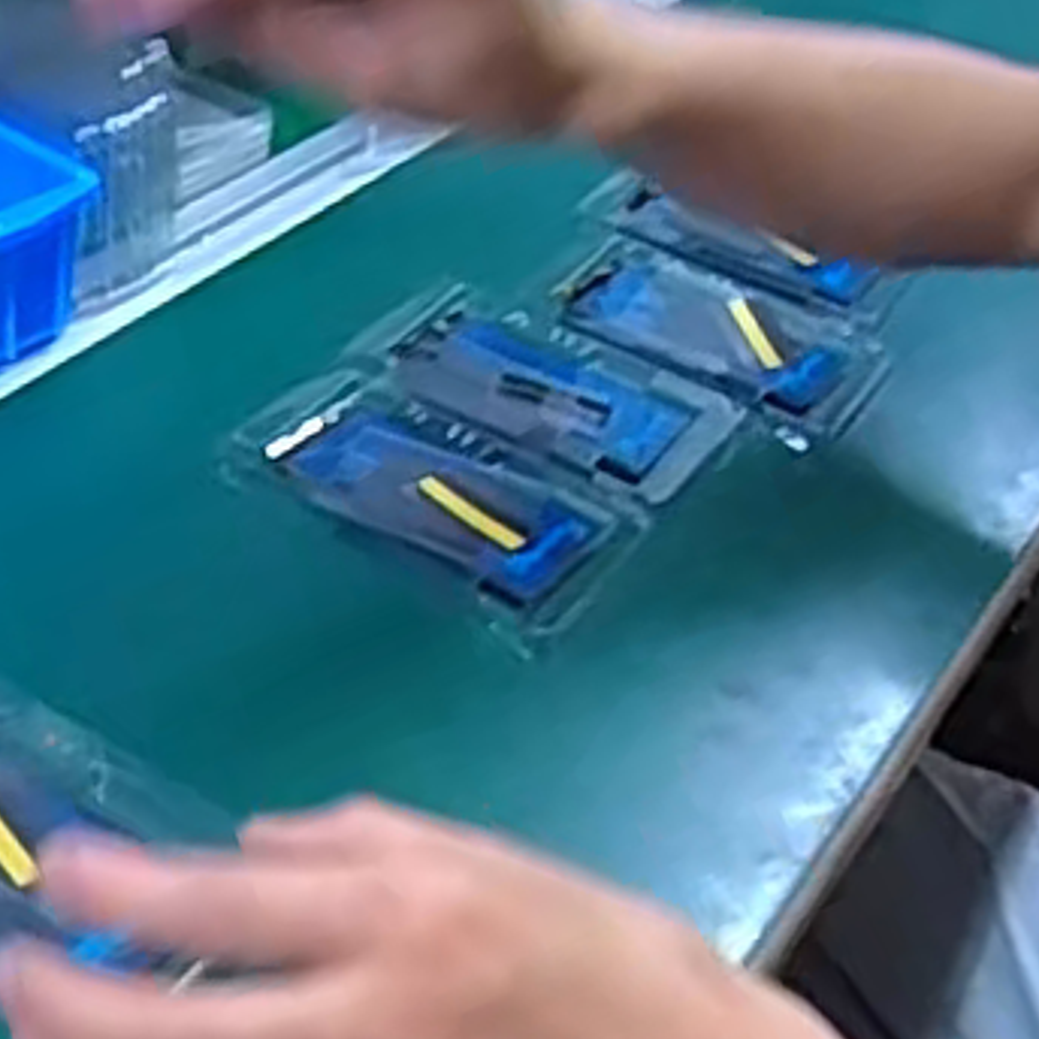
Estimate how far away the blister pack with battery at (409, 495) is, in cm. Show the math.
Endpoints: (273, 402), (589, 593)
Real size ≈ 12.1 cm
Size in the image = √((589 − 273)² + (593 − 402)²) = 369 px
Focal length ≈ 1790 px
Distance from the camera = focal length × real size / size in the image = 1790 × 12.1 / 369 = 58.7 cm
